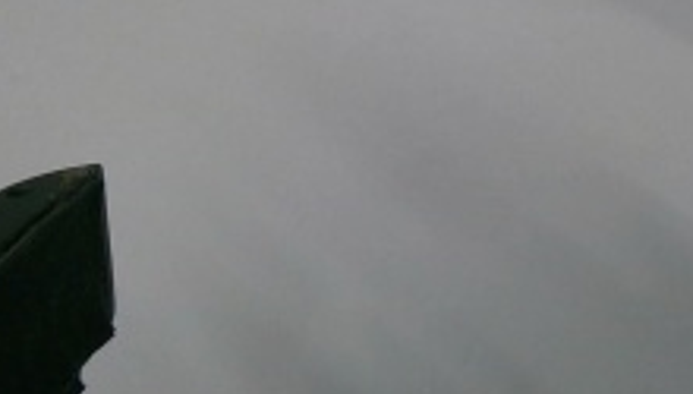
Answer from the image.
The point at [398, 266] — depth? Around 15.4 centimetres.
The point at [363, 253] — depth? Around 15.7 centimetres.
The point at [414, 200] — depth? Around 16.2 centimetres.
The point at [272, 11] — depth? Around 20.3 centimetres.
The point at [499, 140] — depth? Around 16.8 centimetres.
